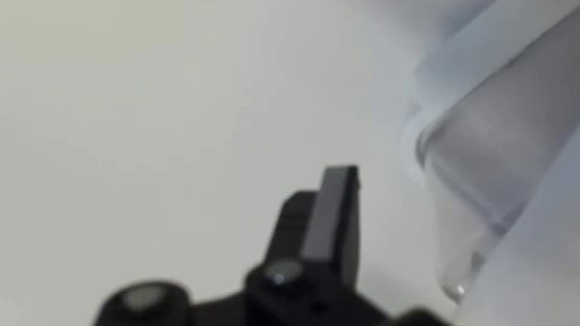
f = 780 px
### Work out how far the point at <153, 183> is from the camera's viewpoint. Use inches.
about 11.7 inches

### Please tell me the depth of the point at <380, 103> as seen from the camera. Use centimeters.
about 25.7 centimeters

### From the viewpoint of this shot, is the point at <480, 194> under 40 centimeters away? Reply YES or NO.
YES

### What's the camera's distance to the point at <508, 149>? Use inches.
about 9.2 inches

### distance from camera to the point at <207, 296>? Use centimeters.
about 32.7 centimeters

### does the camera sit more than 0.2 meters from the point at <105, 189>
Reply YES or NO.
YES

